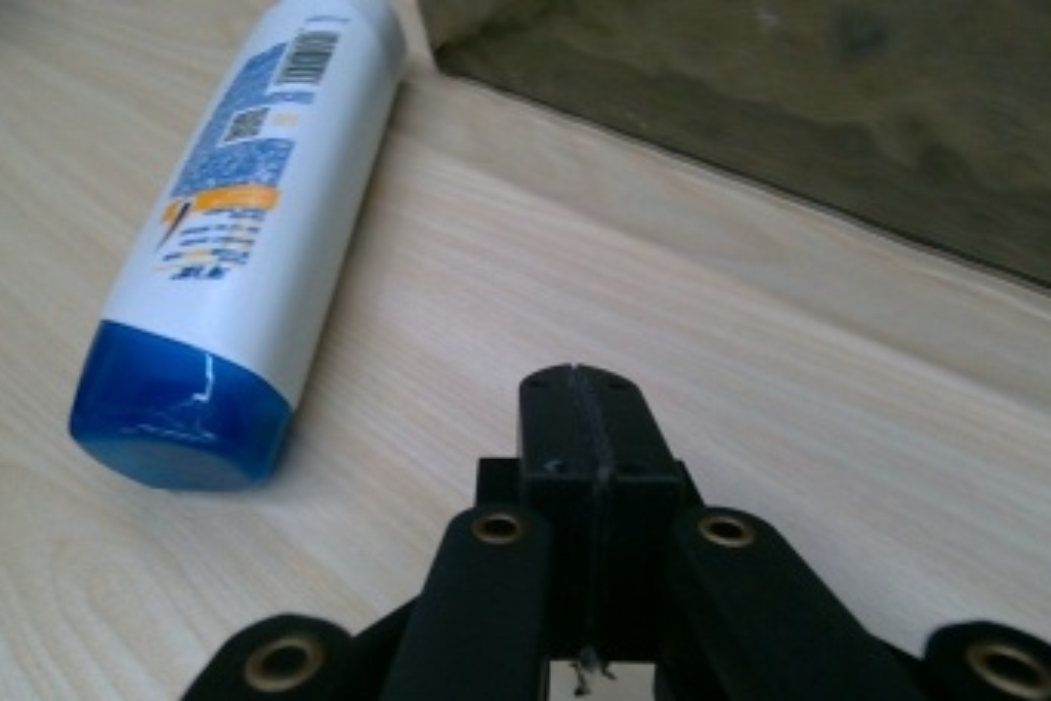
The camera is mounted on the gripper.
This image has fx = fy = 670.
A grasp on the blue cap requires a jaw opening of about 4.5cm.
